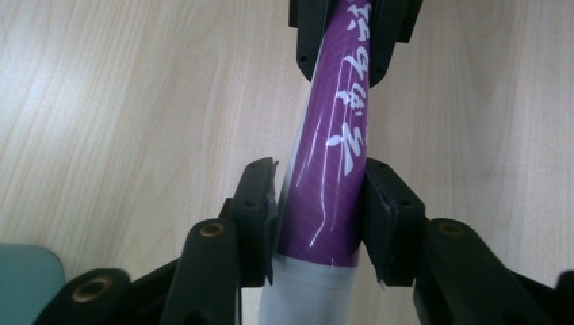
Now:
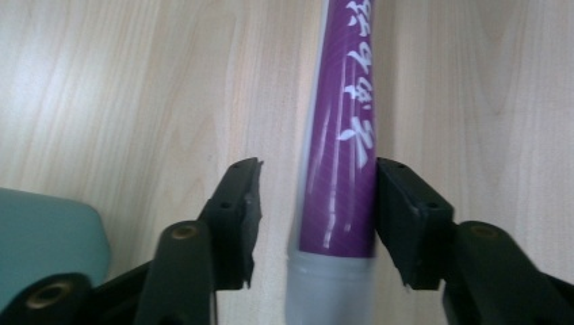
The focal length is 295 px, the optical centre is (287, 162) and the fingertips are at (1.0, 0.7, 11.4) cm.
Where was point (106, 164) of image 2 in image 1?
[73, 206]
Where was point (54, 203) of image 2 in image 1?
[12, 248]
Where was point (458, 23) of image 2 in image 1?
[448, 76]
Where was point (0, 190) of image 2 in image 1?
out of view
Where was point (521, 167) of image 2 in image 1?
[511, 235]
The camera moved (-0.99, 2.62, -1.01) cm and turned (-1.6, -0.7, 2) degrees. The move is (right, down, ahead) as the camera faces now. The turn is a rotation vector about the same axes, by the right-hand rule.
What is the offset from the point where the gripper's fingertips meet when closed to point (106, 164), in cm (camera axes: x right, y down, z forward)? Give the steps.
Same point in image 1: (73, 206)
Lens distortion: small
Corrected for the turn = (73, 206) rotated by (1.6, 0.7, -2) degrees = (81, 205)
Shift in y = 205 - 164 = 41 px
Pixels from centre = 205 - 162 = 43 px
Depth = (focal length * move down - pixels from centre * move ahead) / shift = (295 * 2.62 - 43 * (-1.01)) / 41 = (772.9 - (-43.43)) / 41 = 816.33 / 41 = 19.9 cm
Right of the camera = (x - centre x) * depth / focal length = (106 - 287) * 19.9 / 295 = -12.2 cm
Down from the camera = (y - centre y) * depth / focal length = (164 - 162) * 19.9 / 295 = 0.1 cm
Offset = (right, down, depth) - fingertips = (-12.2, 0.1, 19.9) - (1.0, 0.7, 11.4) = (-13.2, -0.6, 8.5) cm
Would the fingertips close on that exact spot? no
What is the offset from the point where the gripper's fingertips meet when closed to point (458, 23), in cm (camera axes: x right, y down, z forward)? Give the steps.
Same point in image 1: (448, 76)
Lens distortion: small
Corrected for the turn = (448, 76) rotated by (1.6, 0.7, -2) degrees = (451, 61)
Shift in y = 61 - 23 = 38 px
Pixels from centre = 61 - 162 = -101 px
Depth = (focal length * move down - pixels from centre * move ahead) / shift = (295 * 2.62 - (-101) * (-1.01)) / 38 = (772.9 - 102.01) / 38 = 670.89 / 38 = 17.7 cm
Right of the camera ≈ 10.4 cm
Down from the camera ≈ -8.4 cm
Offset = (right, down, depth) - fingertips = (10.4, -8.4, 17.7) - (1.0, 0.7, 11.4) = (9.4, -9.1, 6.3) cm
Would the fingertips close on that exact spot? no
